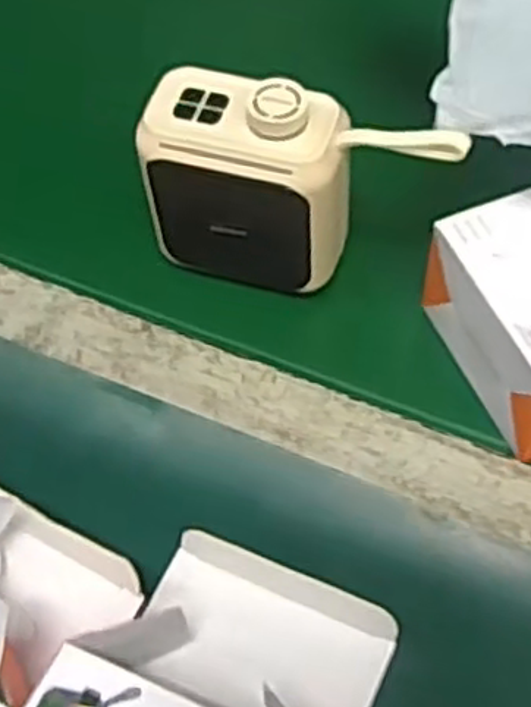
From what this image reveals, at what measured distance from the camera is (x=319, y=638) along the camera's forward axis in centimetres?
36.1

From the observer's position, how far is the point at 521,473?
1.321 feet

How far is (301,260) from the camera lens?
0.440 metres

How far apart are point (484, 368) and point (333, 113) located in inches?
5.13

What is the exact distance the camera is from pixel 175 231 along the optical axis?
0.444m

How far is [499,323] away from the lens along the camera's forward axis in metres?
0.378

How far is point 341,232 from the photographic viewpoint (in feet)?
1.485

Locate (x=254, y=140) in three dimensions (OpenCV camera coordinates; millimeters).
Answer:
(-4, -90, 401)

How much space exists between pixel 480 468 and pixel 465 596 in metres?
0.063

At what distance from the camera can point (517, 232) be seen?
397mm

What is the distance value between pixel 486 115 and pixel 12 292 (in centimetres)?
24.1

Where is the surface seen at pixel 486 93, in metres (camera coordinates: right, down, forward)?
(0.087, -0.101, 0.364)

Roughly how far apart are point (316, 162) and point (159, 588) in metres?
0.187

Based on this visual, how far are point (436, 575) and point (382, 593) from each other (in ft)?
0.075

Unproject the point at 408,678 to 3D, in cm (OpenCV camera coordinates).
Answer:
(5.5, 12.5, 35.3)

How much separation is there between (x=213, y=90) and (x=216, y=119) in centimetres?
1.5

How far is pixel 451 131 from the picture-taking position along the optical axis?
37.6cm

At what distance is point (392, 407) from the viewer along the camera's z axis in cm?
42.7
